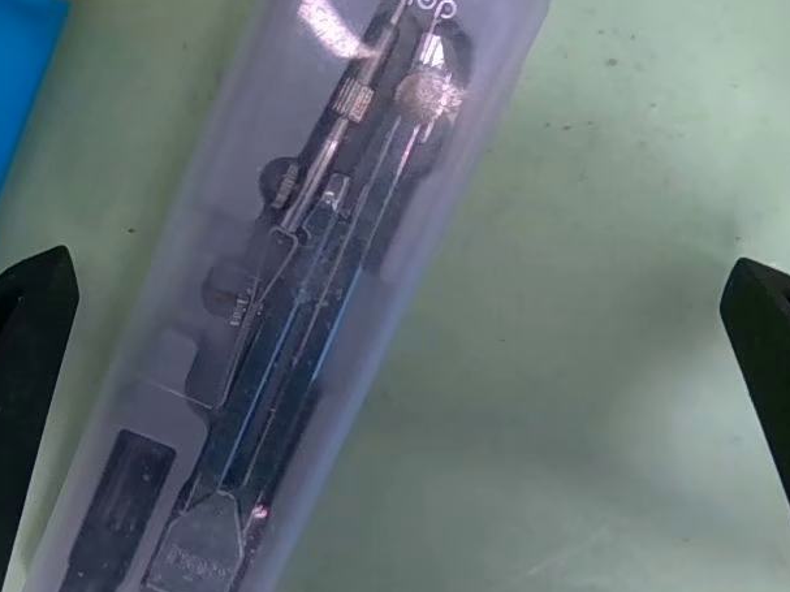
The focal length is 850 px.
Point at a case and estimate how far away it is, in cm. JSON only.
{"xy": [366, 86], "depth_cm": 12.5}
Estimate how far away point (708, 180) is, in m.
0.13
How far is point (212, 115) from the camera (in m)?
0.13
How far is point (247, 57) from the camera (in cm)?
12.5
